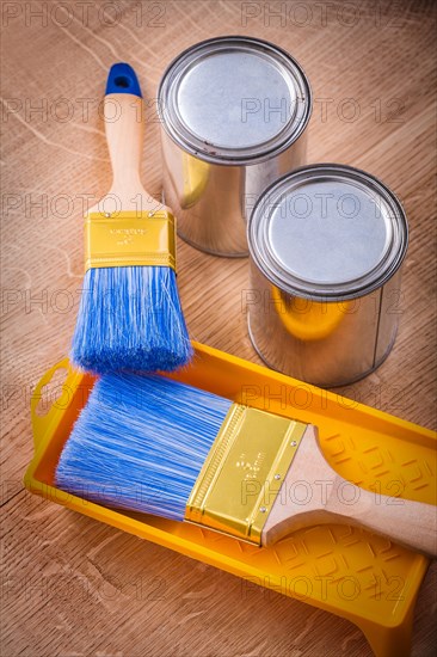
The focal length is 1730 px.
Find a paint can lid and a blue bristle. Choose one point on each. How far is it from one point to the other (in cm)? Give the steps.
Paint can lid: at (327, 233), depth ≈ 113.2 cm
Blue bristle: at (141, 443), depth ≈ 112.2 cm
Gap across the image ≈ 18.3 cm
Depth gap = 113.2 - 112.2 = 1.0 cm
Straight-line distance = √(gap across the image² + depth gap²) = √(18.3² + 1.0²) = 18.3 cm
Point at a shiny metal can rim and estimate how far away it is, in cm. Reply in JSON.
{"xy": [338, 288], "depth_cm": 111.3}
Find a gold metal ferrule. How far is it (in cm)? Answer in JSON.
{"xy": [244, 472], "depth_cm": 110.8}
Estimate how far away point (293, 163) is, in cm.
118.8
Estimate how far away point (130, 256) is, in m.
1.148
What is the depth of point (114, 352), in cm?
112.4
